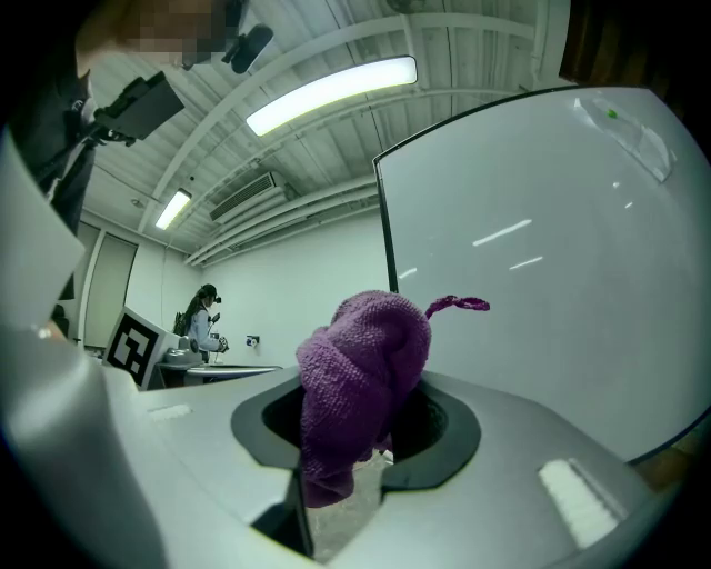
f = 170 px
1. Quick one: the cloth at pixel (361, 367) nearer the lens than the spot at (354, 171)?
Yes
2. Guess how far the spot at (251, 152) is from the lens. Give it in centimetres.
It's 131.2cm away.
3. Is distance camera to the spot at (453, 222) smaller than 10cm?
No
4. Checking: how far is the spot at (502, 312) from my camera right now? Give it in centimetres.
Approximately 22.8cm.
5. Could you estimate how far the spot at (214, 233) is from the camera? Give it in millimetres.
Somewhere near 2268mm.
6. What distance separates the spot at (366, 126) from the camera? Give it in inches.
Somewhere near 47.6in.
